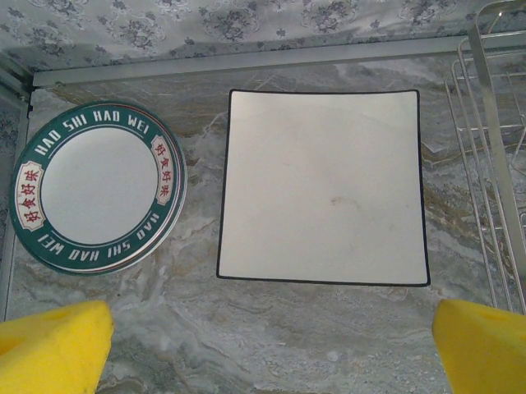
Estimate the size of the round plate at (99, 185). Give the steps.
Physical size ≈ 19.0 cm
Edge pixels: (11, 187), (185, 187)
Size in the image = 185 - 11 = 174 px
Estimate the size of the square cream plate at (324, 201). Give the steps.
Physical size ≈ 22.2 cm
Edge pixels: (223, 187), (422, 187)
Size in the image = 422 - 223 = 199 px
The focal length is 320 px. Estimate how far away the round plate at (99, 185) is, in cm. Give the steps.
Distance = focal length * physical size / size in the image = 320 * 19.0 / 174 = 34.9 cm
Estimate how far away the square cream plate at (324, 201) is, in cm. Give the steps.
Distance = focal length * physical size / size in the image = 320 * 22.2 / 199 = 35.7 cm
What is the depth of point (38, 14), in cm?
35.2
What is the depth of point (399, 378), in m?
0.320
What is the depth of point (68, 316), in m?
0.079
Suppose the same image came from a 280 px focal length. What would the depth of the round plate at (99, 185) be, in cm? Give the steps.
Distance = focal length * physical size / size in the image = 280 * 19.0 / 174 = 30.6 cm
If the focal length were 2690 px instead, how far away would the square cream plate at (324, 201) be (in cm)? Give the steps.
Distance = focal length * physical size / size in the image = 2690 * 22.2 / 199 = 300.1 cm
